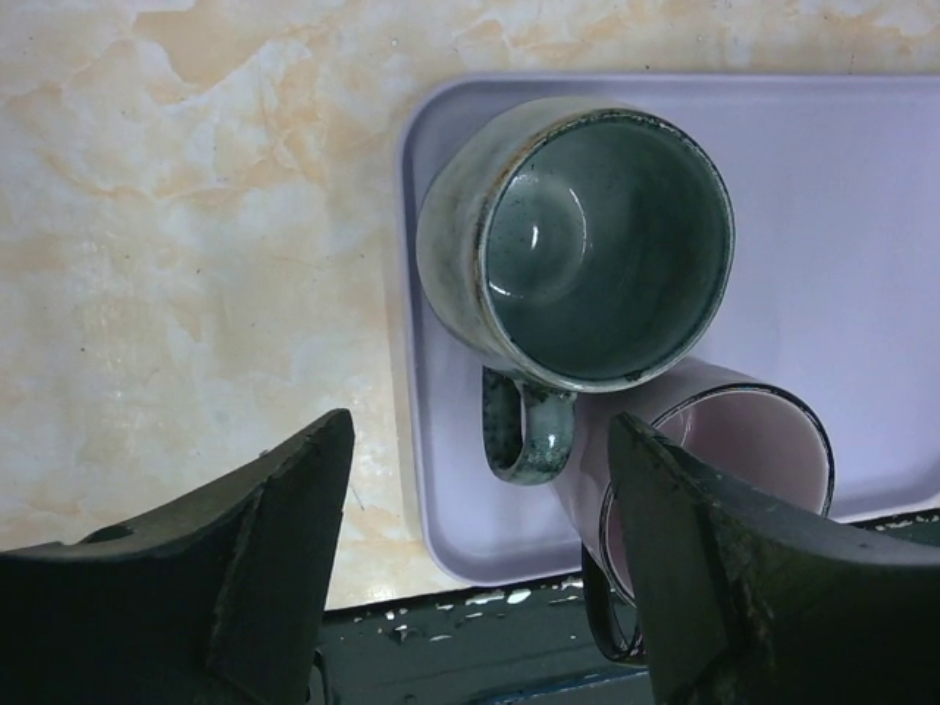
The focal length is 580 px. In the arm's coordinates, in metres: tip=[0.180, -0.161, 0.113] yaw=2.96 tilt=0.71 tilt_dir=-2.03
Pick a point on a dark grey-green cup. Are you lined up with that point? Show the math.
Dark grey-green cup: at (576, 238)
Where the gripper would land if lowered straight down: (431, 354)
Error right in the image ≈ 0.060 m
Error up in the image ≈ 0.048 m
Image right, in the arm's axes = (cos(yaw), sin(yaw)) = (cos(2.96), sin(2.96)) = (-0.984, 0.181)
Image up, in the arm's axes = (-sin(yaw), cos(yaw)) = (-0.181, -0.984)
Move = error right × image right + error up × image up = 0.060 × (-0.984, 0.181) + 0.048 × (-0.181, -0.984) = (-0.068, -0.036) m
Target = tip + move = (0.180, -0.161) + (-0.068, -0.036) = (0.112, -0.197) m
Length of the move = √((-0.068)² + (-0.036)²) = 0.077 m
Lined up (within 0.02 m)? 0.077 ≥ 0.02, so no
